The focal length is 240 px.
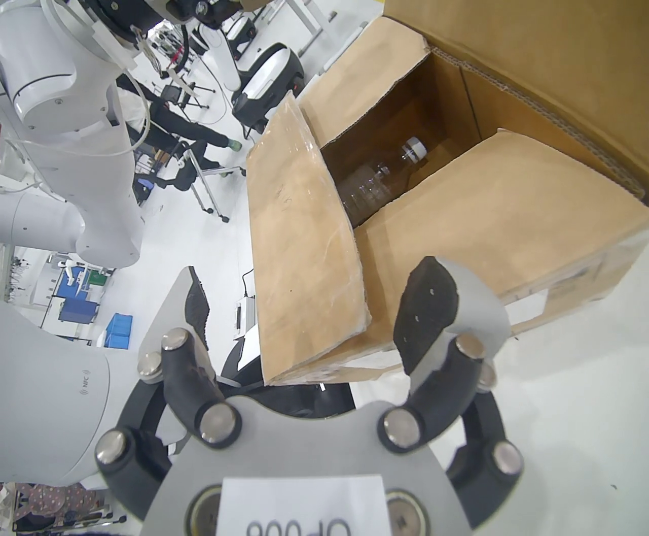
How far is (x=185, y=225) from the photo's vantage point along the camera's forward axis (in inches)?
108.19

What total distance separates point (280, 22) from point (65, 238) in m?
3.935

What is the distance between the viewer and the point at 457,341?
0.229 ft

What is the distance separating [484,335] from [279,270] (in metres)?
0.151

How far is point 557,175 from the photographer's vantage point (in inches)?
4.34

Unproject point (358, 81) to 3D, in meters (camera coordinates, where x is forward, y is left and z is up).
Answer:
(0.219, -0.039, 0.163)

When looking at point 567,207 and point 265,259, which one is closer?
point 567,207

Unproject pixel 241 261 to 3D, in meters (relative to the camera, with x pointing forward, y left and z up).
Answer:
(1.748, 0.540, -0.019)

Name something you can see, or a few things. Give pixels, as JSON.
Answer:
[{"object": "clear bottle", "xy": [385, 167]}]

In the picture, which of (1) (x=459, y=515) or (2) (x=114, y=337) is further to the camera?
(2) (x=114, y=337)

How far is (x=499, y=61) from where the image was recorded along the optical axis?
0.129 meters

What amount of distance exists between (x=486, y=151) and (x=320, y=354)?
0.545 feet

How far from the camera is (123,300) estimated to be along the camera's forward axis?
137.20 inches

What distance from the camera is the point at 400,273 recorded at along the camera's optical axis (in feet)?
0.489

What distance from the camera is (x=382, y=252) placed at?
0.169 m

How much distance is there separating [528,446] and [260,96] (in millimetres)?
2298

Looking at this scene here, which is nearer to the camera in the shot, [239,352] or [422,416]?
[422,416]

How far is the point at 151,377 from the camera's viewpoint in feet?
0.236
